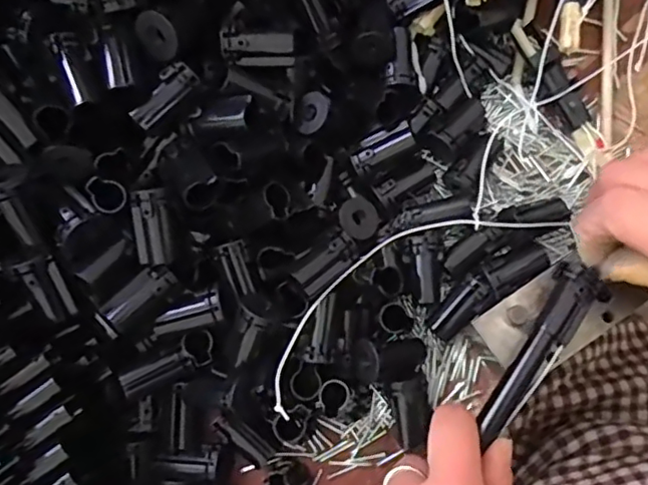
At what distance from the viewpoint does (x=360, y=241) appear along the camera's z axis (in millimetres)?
298

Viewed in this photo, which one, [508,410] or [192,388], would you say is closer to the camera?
[508,410]

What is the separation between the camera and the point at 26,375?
290 millimetres

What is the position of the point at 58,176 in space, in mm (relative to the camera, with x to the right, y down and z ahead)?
(-121, -30, 283)

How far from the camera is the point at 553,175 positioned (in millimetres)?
328

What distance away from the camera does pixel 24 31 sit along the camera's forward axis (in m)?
0.26

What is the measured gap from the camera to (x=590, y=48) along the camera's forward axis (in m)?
0.34

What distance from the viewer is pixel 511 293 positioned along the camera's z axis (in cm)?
29.9

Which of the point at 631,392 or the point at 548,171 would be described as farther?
the point at 631,392

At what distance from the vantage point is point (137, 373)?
30.2 centimetres

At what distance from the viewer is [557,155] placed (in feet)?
1.09

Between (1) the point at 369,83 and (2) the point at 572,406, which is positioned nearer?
(1) the point at 369,83

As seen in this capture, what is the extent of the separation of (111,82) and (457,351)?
0.707 ft

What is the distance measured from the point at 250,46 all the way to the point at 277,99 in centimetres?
2.8

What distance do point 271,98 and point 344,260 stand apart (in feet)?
0.29

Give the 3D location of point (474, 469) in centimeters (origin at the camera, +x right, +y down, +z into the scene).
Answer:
(5.9, 8.9, 22.9)

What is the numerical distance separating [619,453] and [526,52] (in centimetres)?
25.2

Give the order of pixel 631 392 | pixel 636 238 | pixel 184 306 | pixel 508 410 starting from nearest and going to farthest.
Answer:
pixel 636 238
pixel 508 410
pixel 184 306
pixel 631 392

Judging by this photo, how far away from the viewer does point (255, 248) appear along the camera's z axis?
29.3 cm

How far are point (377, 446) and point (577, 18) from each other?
0.843ft

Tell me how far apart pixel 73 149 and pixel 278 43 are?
106 mm

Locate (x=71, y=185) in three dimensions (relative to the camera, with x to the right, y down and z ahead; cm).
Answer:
(-11.7, -2.7, 28.8)

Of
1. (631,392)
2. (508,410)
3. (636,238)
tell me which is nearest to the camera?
(636,238)
